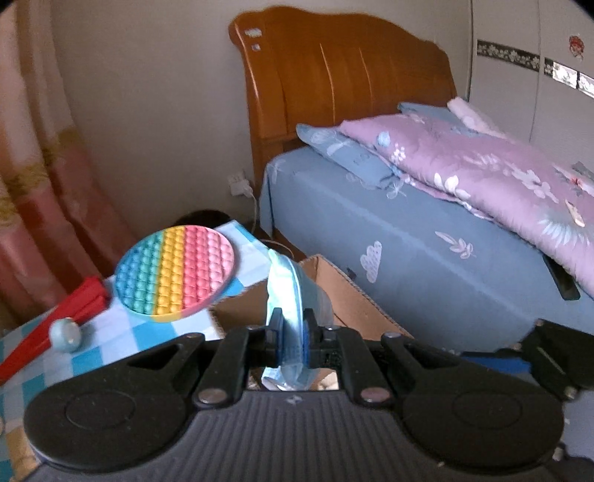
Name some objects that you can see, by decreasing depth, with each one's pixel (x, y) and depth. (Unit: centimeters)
- white plug: [242, 187]; 118.0 cm
- blue pillow: [443, 114]; 116.8 cm
- wooden bed: [316, 69]; 95.0 cm
- blue pillow: [333, 146]; 90.9 cm
- rainbow pop-it toy: [172, 274]; 36.7 cm
- cardboard box: [352, 308]; 27.5 cm

